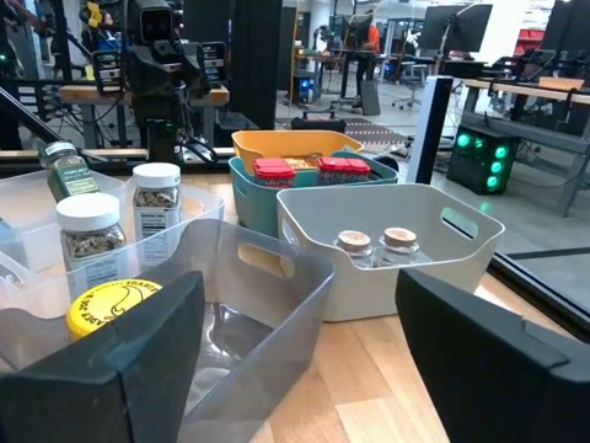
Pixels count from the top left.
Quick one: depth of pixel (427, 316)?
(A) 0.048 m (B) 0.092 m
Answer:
B
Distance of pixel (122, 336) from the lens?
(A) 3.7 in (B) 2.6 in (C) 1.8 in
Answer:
B
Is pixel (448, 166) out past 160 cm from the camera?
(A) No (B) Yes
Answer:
B
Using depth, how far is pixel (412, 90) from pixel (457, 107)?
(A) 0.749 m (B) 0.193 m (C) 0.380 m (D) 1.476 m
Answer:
D
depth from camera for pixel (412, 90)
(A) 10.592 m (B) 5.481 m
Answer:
B
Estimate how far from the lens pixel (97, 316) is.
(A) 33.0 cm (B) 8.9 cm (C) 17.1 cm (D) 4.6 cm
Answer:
C
